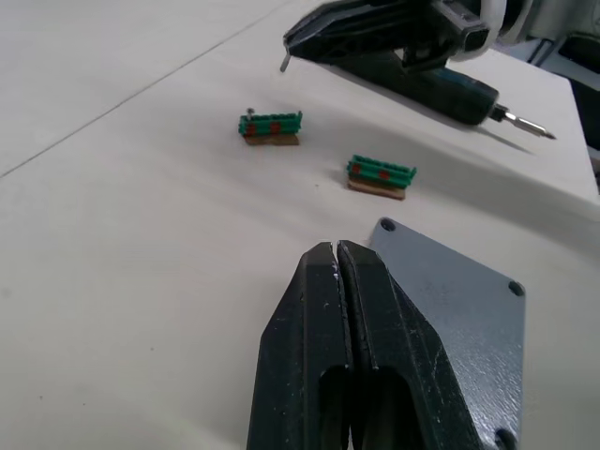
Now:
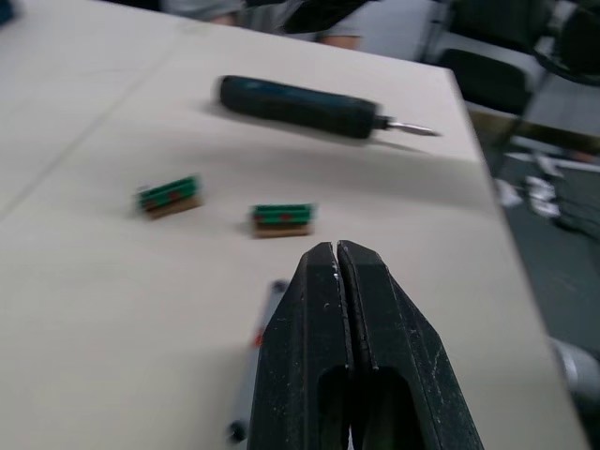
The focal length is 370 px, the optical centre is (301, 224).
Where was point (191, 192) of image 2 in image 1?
[292, 129]
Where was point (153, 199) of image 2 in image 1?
[254, 125]
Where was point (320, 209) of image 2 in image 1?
[417, 179]
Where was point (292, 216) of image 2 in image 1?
[391, 175]
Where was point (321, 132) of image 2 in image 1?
[426, 108]
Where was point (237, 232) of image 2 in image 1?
[330, 178]
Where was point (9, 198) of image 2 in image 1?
[121, 94]
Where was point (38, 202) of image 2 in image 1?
[146, 103]
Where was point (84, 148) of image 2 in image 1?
[195, 67]
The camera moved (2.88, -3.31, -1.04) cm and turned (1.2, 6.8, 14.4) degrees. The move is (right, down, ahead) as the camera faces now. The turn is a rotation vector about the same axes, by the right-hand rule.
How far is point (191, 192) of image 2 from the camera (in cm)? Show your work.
Match in image 1: (292, 129)
Lens distortion: small
Corrected for the turn = (292, 129) rotated by (-1.2, -6.8, -14.4) degrees = (226, 147)
Parallax in y = 147 - 192 = -45 px
Pixels from centre = 147 - 224 = -77 px
Depth = (focal length · move down - pixels from centre · move ahead) / parallax = (370 · (-3.31) - (-77) · (-1.04)) / (-45) = (-1224.7 - 80.08) / (-45) = -1304.78 / (-45) = 29.0 cm
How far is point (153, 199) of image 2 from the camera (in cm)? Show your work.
Match in image 1: (254, 125)
Lens distortion: small
Corrected for the turn = (254, 125) rotated by (-1.2, -6.8, -14.4) degrees = (186, 151)
Parallax in y = 151 - 199 = -48 px
Pixels from centre = 151 - 224 = -73 px
Depth = (focal length · move down - pixels from centre · move ahead) / parallax = (370 · (-3.31) - (-73) · (-1.04)) / (-48) = (-1224.7 - 75.92) / (-48) = -1300.62 / (-48) = 27.1 cm
